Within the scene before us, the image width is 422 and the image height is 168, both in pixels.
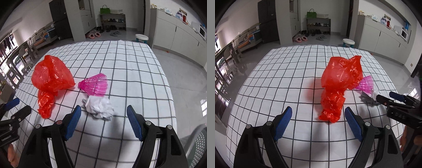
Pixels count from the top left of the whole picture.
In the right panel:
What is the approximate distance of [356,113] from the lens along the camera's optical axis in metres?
0.179

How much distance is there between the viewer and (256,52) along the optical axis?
161.2 centimetres

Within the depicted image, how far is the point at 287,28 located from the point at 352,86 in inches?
76.58

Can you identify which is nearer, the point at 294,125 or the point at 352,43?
the point at 294,125

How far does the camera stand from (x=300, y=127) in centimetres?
15.7

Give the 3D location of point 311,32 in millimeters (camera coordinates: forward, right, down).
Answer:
(2175, -246, -1794)

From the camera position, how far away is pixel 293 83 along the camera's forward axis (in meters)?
0.241

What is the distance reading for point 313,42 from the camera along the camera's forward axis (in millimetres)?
1677

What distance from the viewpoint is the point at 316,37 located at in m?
1.966

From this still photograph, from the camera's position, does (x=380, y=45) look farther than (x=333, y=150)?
Yes

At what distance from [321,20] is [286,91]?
2.804 metres

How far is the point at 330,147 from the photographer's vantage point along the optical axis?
0.129 meters

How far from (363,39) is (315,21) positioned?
1798 millimetres

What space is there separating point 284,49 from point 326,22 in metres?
2.523

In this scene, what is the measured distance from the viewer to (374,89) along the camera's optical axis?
229mm

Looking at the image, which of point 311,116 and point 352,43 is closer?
point 311,116

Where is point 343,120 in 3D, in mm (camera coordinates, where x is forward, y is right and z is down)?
(169, 59, 81)

